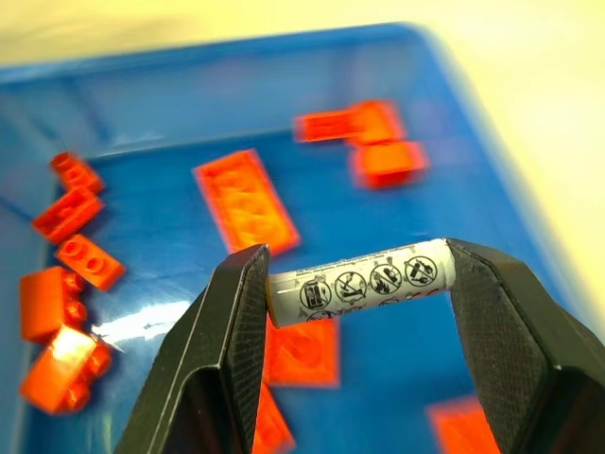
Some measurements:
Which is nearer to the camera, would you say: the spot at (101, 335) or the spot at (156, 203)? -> the spot at (101, 335)
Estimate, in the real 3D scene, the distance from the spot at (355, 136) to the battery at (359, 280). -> 14.8 centimetres
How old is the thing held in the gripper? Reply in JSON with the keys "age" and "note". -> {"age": null, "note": "The photo can't show how old it is."}
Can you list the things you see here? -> I see a blue bin, several orange toy bricks, two dark gripper fingers and a white battery-like cylinder with printed symbols.
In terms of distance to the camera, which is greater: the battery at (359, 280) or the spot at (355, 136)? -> the spot at (355, 136)
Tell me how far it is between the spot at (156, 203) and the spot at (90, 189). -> 3.9 centimetres
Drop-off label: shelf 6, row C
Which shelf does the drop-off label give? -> The drop-off label gives shelf 6.
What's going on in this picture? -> A gripper is holding a white cylinder printed with small round symbols above a blue bin with orange toy bricks in it.
